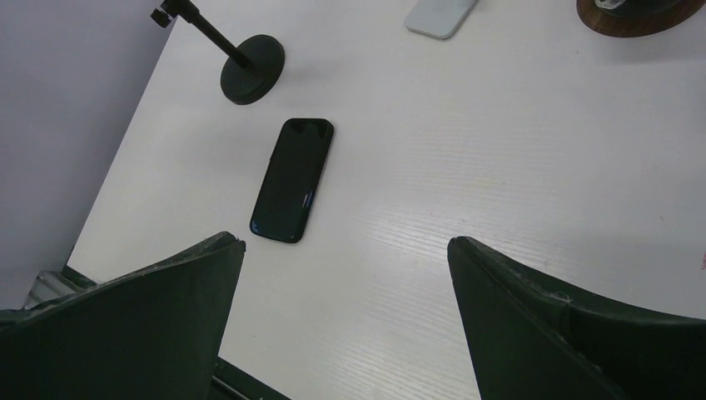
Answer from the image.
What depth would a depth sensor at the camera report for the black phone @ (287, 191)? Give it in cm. 41.8cm.
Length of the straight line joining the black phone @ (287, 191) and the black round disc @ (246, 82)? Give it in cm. 19.8cm.
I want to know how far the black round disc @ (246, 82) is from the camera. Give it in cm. 51.2cm.
